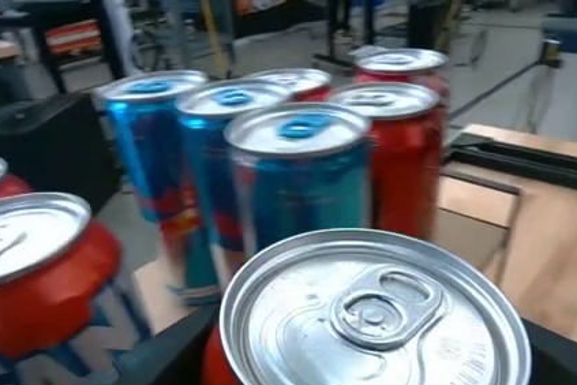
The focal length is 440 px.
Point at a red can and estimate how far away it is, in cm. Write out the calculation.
Position in the image: (370, 369)
Edge pixels: (205, 360), (531, 360)
Size in the image = 531 - 205 = 326 px
Physical size ≈ 5.8 cm
Distance from the camera = focal length · physical size / size in the image = 440 · 5.8 / 326 = 7.8 cm
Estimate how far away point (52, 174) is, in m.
2.060
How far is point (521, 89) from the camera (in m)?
3.583
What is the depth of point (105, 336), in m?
0.146
